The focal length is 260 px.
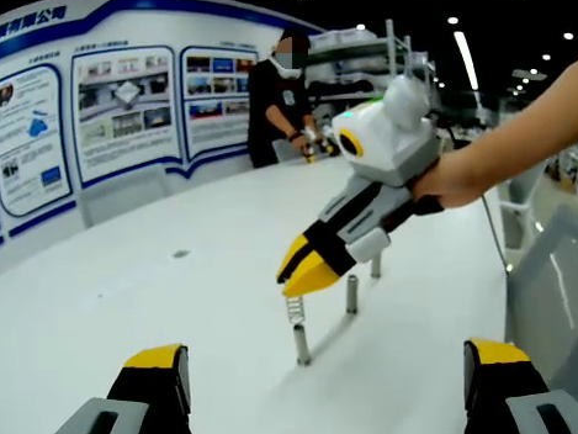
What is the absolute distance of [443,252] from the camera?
431 millimetres

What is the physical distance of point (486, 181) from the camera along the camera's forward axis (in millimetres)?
182

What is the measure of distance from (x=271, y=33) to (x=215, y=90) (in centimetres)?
111.4

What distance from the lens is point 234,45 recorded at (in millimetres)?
2297

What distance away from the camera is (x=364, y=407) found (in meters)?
0.19

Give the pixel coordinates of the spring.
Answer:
(296,308)

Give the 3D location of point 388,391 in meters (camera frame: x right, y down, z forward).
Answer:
(0.094, 0.175, 0.204)

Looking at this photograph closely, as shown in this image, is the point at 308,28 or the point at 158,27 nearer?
the point at 158,27

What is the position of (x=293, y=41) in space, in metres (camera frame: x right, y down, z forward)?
(-0.003, -1.066, 1.332)

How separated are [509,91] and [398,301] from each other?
6082 mm

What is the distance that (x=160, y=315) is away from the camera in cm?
35.1

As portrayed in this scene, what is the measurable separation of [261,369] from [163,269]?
32.5 centimetres

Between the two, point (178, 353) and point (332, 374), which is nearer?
point (178, 353)

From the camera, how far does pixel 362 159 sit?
0.674 feet

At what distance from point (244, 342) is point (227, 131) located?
252.6cm

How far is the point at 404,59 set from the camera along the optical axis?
7.937 feet

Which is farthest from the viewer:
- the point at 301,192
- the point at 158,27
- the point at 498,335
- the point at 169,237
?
the point at 158,27

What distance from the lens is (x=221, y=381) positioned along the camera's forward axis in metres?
0.24
